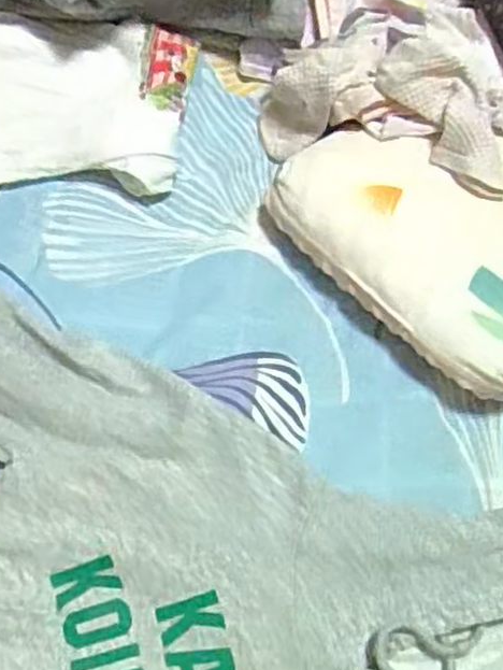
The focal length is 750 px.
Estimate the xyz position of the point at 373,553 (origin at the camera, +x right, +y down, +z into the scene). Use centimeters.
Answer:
(8.1, 14.3, 49.4)

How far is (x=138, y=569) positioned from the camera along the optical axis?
51.1 centimetres

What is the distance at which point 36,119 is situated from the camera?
0.61 meters

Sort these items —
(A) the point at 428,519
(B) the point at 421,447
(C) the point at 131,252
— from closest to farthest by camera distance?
(A) the point at 428,519 → (B) the point at 421,447 → (C) the point at 131,252

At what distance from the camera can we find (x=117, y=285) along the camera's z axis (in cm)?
59.7

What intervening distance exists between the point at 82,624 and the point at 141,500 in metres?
0.08

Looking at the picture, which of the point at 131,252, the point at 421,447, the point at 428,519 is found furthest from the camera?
the point at 131,252

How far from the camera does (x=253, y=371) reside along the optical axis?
571 mm

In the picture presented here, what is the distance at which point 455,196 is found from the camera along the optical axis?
0.57m

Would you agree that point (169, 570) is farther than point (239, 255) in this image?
No

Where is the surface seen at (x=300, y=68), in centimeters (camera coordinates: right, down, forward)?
(4.1, -21.9, 60.6)

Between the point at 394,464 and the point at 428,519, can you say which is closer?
the point at 428,519

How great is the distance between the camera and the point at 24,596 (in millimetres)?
502

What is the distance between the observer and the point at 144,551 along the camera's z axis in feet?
1.69

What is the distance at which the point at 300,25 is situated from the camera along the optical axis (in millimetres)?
633

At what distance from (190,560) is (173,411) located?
10.1cm

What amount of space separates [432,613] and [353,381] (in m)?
0.17

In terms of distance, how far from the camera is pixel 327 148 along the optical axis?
0.60m

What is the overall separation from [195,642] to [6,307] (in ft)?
0.88

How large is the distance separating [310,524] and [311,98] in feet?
1.11

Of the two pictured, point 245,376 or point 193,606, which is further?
point 245,376

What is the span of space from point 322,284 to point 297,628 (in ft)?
0.84

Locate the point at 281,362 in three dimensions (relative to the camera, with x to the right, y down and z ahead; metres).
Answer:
(0.024, 0.021, 0.572)
